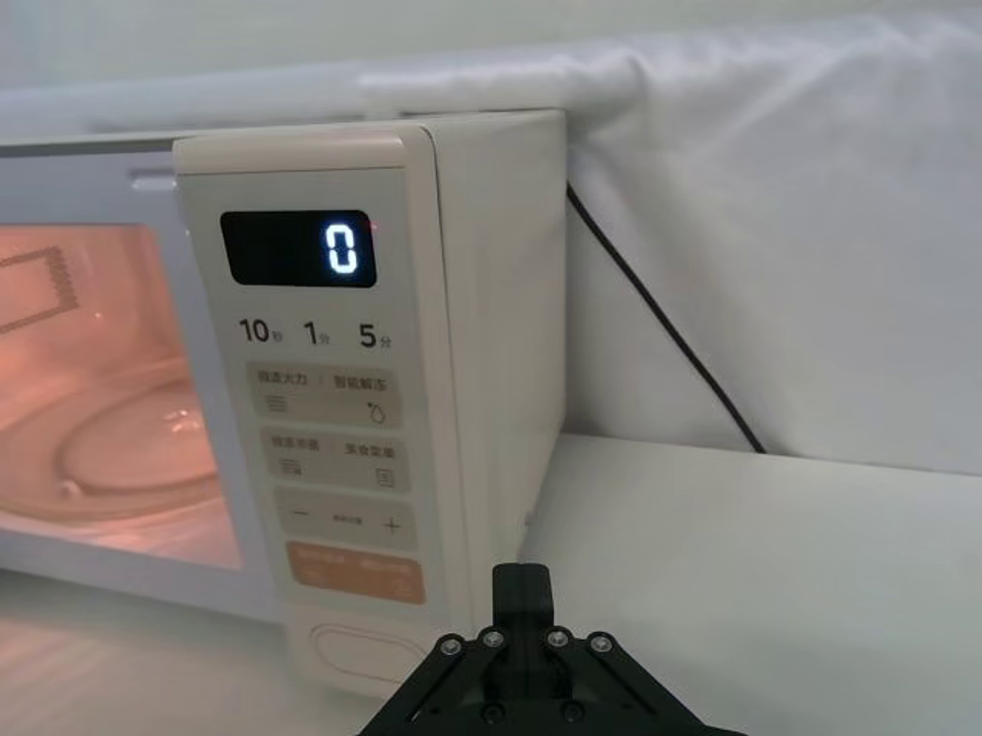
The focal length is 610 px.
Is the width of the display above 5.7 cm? no
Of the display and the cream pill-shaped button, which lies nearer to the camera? the display
